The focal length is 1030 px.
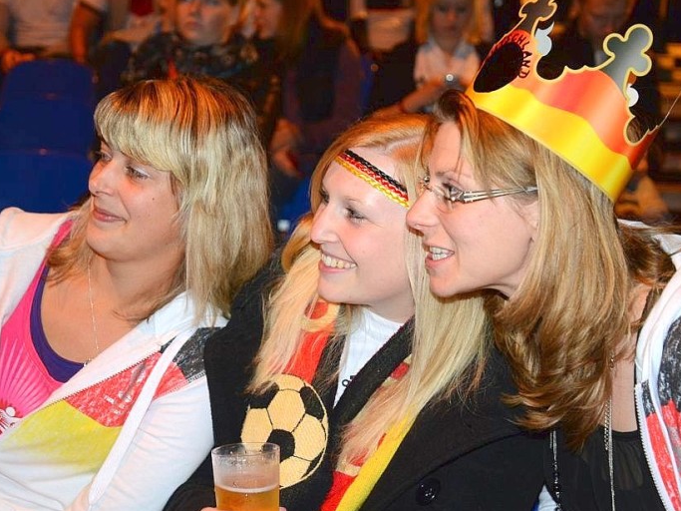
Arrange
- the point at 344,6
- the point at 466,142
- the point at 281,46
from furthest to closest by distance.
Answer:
the point at 344,6 > the point at 281,46 > the point at 466,142

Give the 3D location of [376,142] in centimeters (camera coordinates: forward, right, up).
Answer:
(220, 8, 24)

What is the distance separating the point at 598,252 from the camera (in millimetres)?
1861

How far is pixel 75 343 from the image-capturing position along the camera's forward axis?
241 centimetres

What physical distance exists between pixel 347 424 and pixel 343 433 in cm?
2

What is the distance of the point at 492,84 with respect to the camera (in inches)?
75.9

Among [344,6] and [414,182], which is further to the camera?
[344,6]

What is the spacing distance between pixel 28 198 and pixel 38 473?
149cm

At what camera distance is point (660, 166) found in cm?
487

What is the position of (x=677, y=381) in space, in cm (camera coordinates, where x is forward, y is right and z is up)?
(176, 58, -22)

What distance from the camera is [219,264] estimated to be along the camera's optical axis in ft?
7.85

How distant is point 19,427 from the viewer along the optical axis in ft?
7.47

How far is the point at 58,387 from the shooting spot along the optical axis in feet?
7.64

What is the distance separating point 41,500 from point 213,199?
786 mm

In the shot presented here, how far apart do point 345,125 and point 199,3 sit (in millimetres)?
977

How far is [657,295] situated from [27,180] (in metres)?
2.41

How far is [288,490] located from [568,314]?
682 mm

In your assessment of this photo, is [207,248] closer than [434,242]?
No

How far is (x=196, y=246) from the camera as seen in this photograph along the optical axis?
93.7 inches

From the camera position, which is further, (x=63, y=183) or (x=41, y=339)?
(x=63, y=183)

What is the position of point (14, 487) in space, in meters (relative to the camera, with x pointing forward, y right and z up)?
(2.33, -0.74, -0.53)

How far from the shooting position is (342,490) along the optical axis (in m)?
2.09

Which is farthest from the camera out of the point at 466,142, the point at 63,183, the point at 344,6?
the point at 344,6
